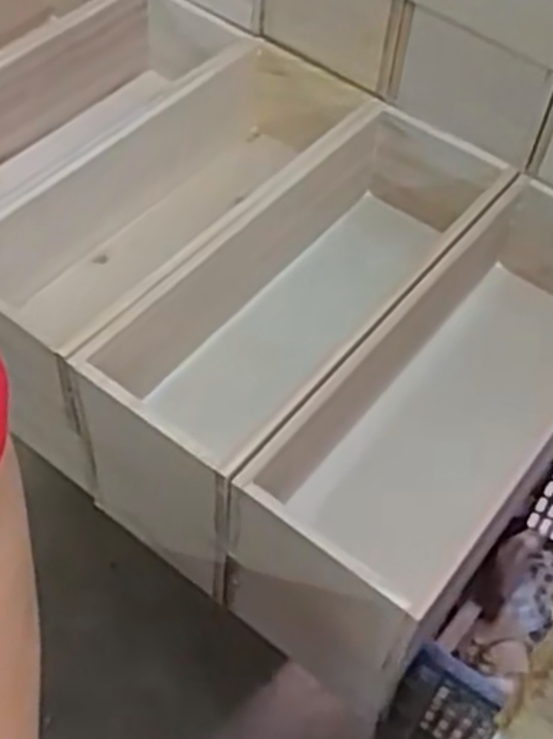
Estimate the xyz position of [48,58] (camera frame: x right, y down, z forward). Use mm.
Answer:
(-187, -256, 753)

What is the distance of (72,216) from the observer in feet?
2.23

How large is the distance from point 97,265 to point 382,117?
0.25 m

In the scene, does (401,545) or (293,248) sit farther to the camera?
(293,248)

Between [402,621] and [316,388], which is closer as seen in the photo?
[402,621]

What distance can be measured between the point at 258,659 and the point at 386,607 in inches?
25.53

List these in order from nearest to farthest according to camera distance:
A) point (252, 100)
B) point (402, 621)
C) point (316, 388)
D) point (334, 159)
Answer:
point (402, 621) < point (316, 388) < point (334, 159) < point (252, 100)

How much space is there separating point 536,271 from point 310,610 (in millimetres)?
325

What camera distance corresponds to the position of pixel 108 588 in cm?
109.1

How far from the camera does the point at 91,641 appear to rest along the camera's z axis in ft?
3.42

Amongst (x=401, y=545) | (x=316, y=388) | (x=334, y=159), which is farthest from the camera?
(x=334, y=159)

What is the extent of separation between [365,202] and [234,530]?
34.4 centimetres

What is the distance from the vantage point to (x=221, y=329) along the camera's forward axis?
719 millimetres

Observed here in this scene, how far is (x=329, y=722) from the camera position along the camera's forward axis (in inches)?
42.56

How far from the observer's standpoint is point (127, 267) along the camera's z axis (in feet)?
2.48

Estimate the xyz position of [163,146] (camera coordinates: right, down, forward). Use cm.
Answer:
(-9.0, -17.7, 73.0)

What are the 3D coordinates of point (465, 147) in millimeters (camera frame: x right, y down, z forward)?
(145, -170, 704)

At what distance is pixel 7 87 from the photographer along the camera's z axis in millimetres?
738

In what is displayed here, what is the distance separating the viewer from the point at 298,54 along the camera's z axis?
2.446 ft

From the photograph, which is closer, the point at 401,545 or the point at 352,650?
the point at 352,650

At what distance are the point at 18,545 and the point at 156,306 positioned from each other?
0.29 m

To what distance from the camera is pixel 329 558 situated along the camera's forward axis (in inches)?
19.80

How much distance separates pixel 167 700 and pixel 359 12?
0.75m
